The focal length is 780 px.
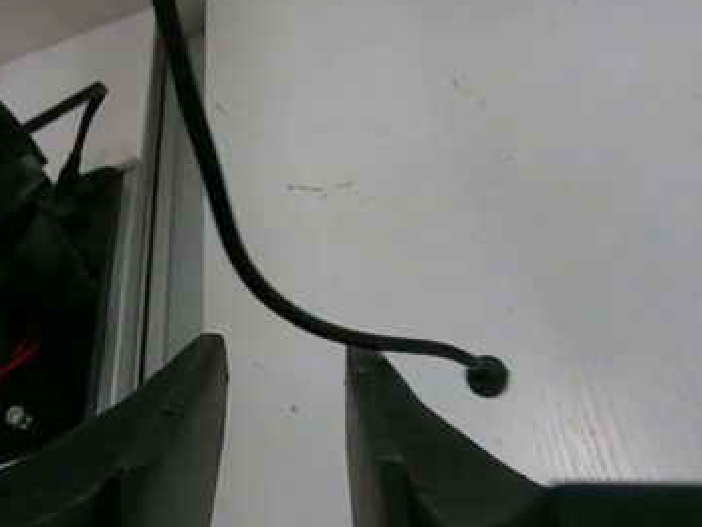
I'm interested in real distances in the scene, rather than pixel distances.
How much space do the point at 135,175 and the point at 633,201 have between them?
0.299 metres

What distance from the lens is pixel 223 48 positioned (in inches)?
22.31

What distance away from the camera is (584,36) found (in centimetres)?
44.7

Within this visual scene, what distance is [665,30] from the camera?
42.9cm

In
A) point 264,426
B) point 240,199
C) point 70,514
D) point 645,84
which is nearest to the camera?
point 70,514

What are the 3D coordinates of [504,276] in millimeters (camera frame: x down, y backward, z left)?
(6, -360, -70)

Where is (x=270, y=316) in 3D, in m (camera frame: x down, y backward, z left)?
(0.026, -0.389, 0.040)

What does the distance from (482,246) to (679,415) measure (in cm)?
11.8

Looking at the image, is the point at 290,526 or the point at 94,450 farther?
the point at 290,526

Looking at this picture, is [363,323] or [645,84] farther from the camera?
[645,84]

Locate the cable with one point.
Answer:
(207,159)

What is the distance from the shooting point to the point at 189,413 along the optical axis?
103 mm

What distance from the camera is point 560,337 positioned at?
33.1 centimetres

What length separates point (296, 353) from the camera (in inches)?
14.51

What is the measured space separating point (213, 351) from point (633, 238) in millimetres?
267

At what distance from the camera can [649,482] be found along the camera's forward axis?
283mm

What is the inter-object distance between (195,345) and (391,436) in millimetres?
55

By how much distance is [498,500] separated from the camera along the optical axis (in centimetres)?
7.2
